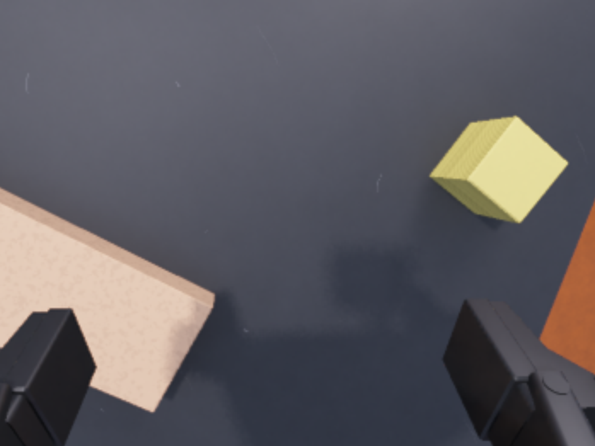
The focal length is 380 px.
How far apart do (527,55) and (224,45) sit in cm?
16.8

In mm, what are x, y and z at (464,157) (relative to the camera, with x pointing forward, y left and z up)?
(206, -86, 34)

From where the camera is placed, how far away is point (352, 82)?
20.9 centimetres

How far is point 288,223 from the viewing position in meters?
0.217

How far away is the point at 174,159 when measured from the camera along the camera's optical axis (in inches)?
7.86

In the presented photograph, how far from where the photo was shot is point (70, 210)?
0.638ft

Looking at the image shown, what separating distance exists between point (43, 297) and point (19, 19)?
137 millimetres

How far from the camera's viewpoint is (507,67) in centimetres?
22.3

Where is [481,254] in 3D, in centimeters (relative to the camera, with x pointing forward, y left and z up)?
(24.0, -11.0, -1.9)

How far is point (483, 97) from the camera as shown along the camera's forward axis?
224 mm

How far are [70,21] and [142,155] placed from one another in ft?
0.238

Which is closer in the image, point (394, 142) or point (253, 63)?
point (253, 63)

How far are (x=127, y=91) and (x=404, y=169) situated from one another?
157 mm

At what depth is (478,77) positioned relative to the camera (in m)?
0.221

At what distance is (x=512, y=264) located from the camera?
24.5 centimetres

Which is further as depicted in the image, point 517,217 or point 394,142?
point 394,142
